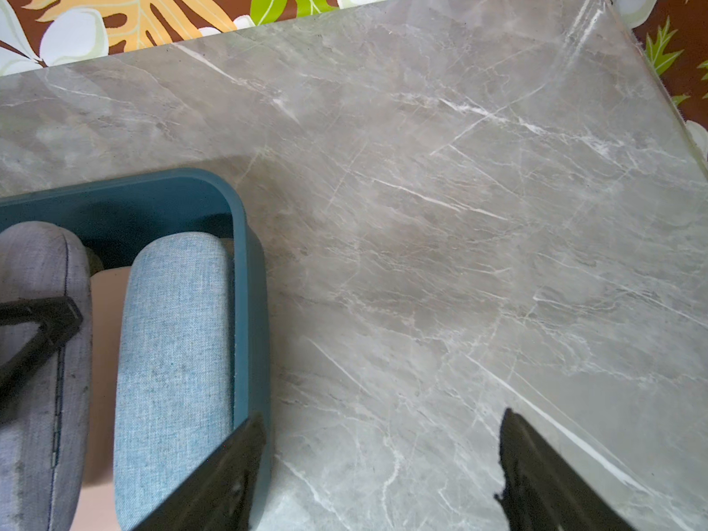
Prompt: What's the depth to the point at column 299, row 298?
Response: 25.4 centimeters

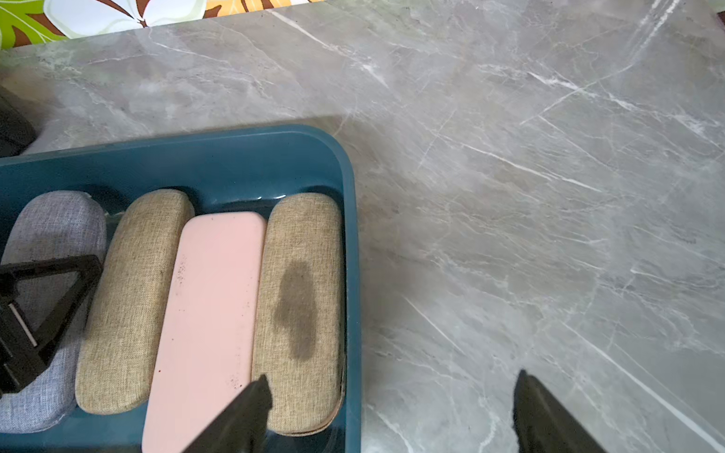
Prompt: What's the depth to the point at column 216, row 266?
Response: 25.1 centimeters

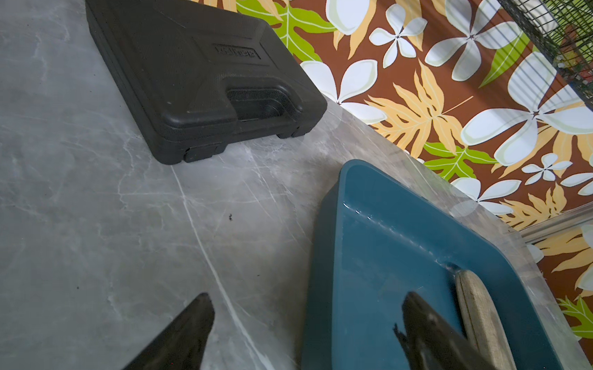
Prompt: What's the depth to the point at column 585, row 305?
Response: 56.7 centimeters

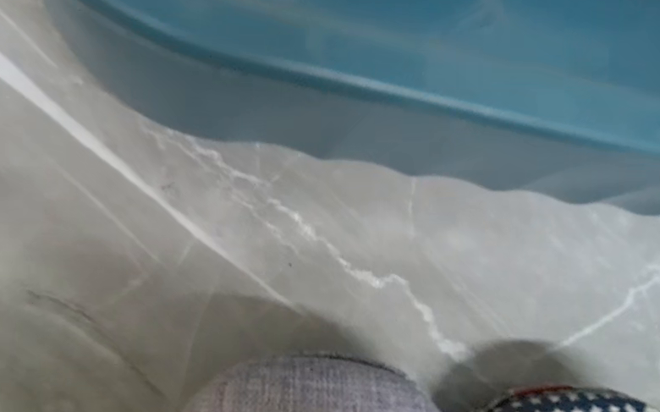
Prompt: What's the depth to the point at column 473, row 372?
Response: 14.8 centimeters

